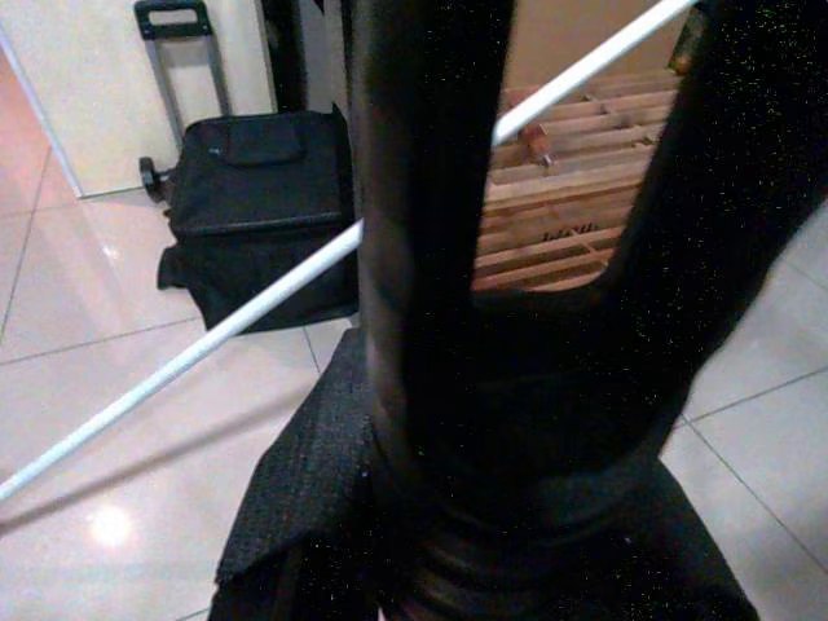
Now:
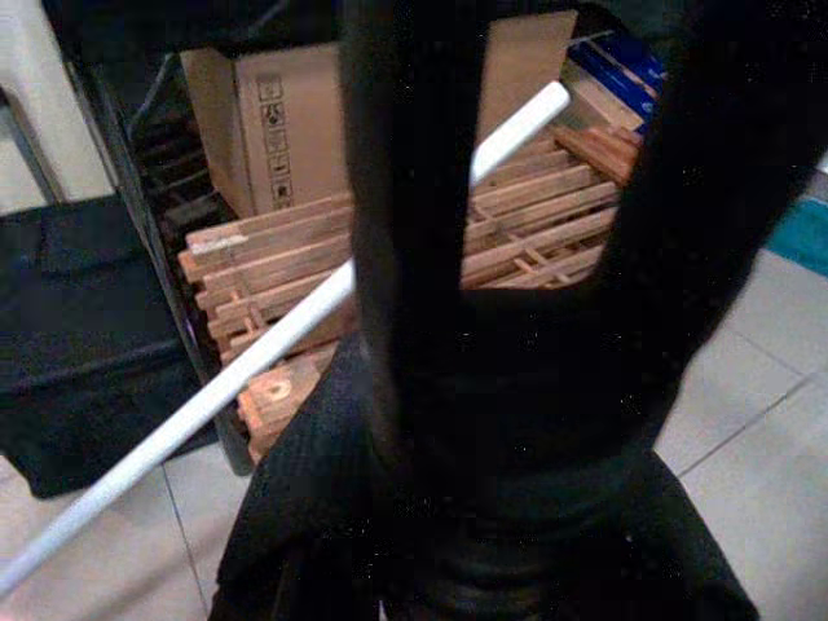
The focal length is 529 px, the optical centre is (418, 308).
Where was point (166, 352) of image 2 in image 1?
[328, 220]
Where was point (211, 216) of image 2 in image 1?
hidden
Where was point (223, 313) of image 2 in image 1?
hidden
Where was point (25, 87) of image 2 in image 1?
[222, 19]
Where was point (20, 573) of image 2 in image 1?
[258, 307]
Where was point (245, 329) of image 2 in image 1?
hidden
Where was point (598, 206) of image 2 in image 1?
hidden
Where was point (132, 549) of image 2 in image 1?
[279, 380]
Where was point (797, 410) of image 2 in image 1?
out of view
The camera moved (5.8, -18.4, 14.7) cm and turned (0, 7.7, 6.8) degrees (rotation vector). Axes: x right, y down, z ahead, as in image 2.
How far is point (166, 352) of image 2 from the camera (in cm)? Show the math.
Match in image 1: (328, 220)
Lens distortion: small
Corrected for the turn = (328, 220) rotated by (0, -7.7, -6.8) degrees = (243, 233)
Parallax in y = 233 - 352 = -119 px
Pixels from centre = 233 - 308 = -75 px
Depth = (focal length * move down - pixels from centre * move ahead) / parallax = (529 * (-18.4) - (-75) * 14.7) / (-119) = (-9733.6 - (-1102.5)) / (-119) = -8631.1 / (-119) = 72.5 cm
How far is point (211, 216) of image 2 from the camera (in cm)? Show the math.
Match in image 1: hidden, so can't triangulate
Depth by eye ≈ 55.8 cm
